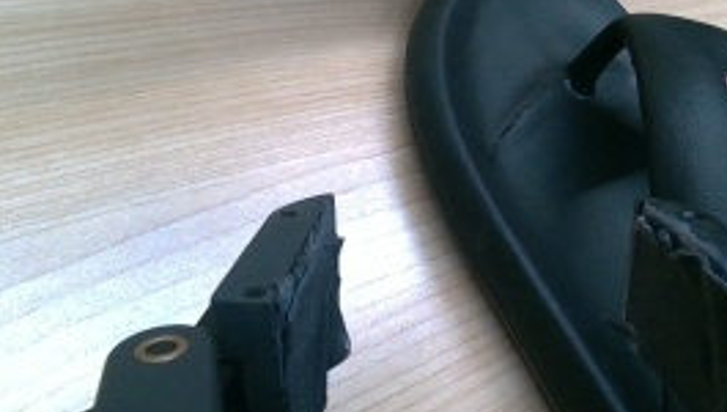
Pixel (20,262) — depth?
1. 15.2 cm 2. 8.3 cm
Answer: 1. 15.2 cm
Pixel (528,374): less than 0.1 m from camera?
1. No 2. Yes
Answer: 1. No
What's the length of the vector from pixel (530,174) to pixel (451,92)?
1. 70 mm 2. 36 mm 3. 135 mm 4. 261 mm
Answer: 2. 36 mm
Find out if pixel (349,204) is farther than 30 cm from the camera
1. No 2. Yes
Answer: 1. No
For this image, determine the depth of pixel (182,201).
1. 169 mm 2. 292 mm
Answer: 1. 169 mm
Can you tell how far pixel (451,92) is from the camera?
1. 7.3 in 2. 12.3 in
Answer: 1. 7.3 in
